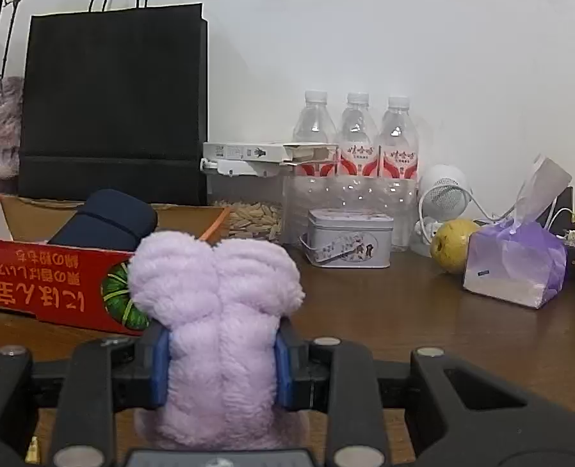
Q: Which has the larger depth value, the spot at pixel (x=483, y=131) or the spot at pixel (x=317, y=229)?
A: Farther: the spot at pixel (x=483, y=131)
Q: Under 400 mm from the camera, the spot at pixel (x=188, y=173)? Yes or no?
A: no
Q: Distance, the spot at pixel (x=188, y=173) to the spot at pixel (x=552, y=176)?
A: Straight line: 442 mm.
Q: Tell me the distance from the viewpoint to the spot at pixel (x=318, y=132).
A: It's about 675 mm away.
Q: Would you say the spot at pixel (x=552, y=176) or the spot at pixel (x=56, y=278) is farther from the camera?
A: I think the spot at pixel (x=552, y=176).
